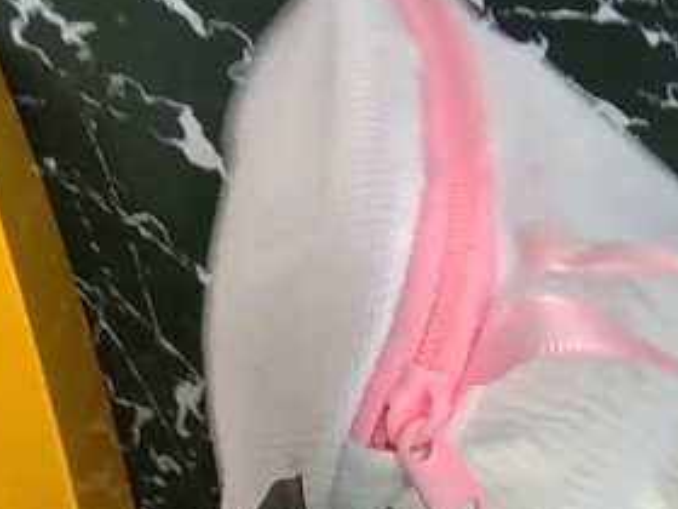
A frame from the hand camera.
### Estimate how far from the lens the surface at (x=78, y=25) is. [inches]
Somewhere near 15.7 in.

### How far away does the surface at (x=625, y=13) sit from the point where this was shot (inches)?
Roughly 15.3 in.

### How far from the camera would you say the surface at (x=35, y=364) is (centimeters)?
24.0 cm.

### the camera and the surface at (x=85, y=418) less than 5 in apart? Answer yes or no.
no

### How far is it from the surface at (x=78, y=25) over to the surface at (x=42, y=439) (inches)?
6.6 in

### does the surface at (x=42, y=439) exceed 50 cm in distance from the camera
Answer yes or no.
no

